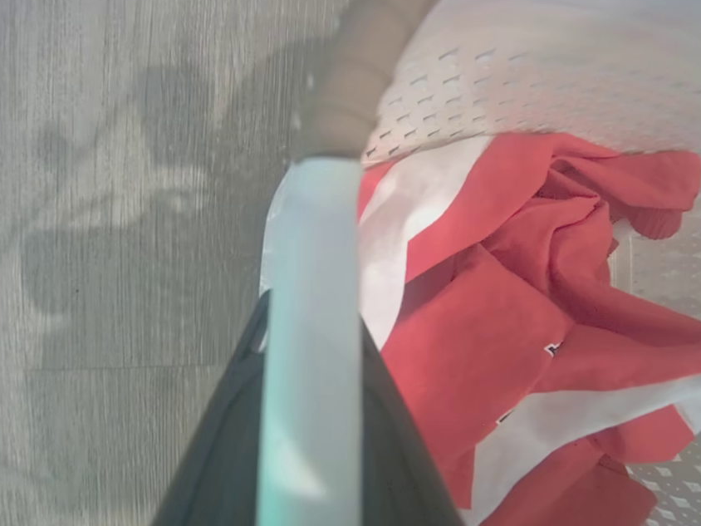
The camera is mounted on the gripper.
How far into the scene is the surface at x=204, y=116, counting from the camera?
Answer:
I'd estimate 0.22 m.
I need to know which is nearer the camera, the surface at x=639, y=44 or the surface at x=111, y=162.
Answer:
The surface at x=639, y=44 is closest.
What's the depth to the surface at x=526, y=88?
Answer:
Approximately 0.17 m.
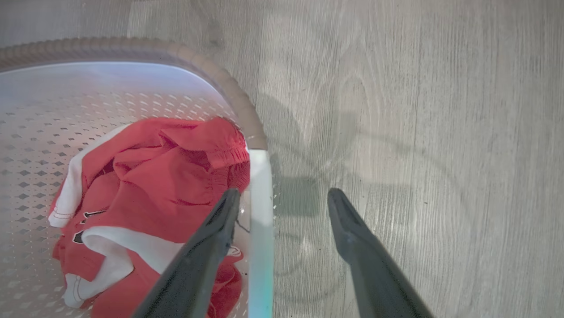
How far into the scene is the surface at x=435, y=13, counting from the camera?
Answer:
I'd estimate 0.24 m.
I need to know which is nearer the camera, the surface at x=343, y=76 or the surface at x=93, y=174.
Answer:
The surface at x=93, y=174 is closest.
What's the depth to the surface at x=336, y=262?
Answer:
Approximately 0.24 m.
